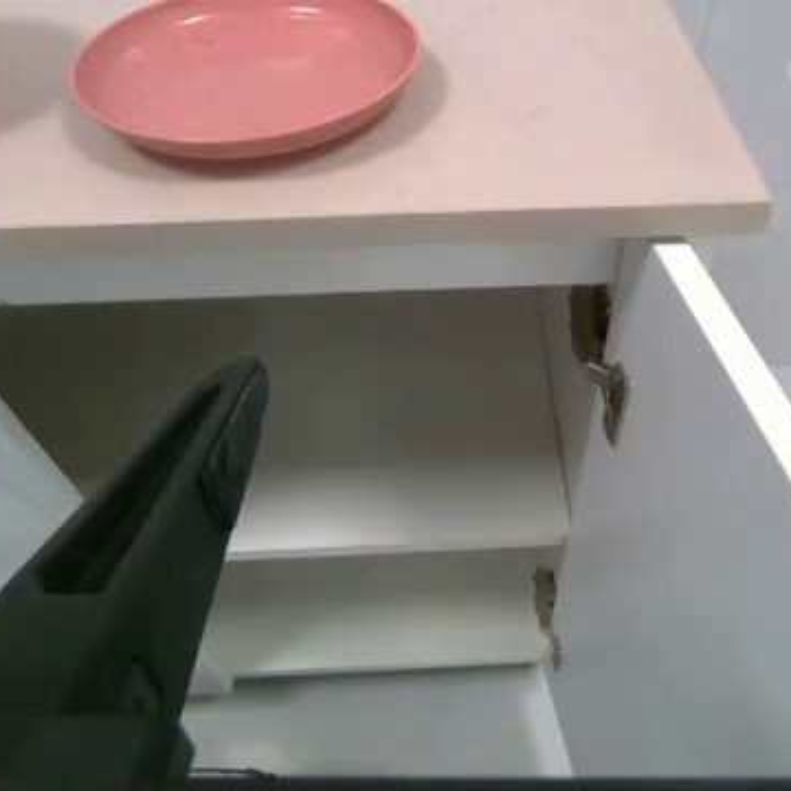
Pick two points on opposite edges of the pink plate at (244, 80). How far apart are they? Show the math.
Actual size: about 15.3 cm
Endpoints: (73, 80), (405, 80)
Size in pixels = 405 - 73 = 332 px
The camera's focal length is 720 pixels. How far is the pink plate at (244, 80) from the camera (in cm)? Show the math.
Distance = focal length * actual size / size in pixels = 720 * 15.3 / 332 = 33.2 cm
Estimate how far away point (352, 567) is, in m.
0.859
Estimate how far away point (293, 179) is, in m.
0.299
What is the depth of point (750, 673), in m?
0.280
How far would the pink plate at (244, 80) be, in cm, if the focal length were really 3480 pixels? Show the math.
Distance = focal length * actual size / size in pixels = 3480 * 15.3 / 332 = 160.4 cm
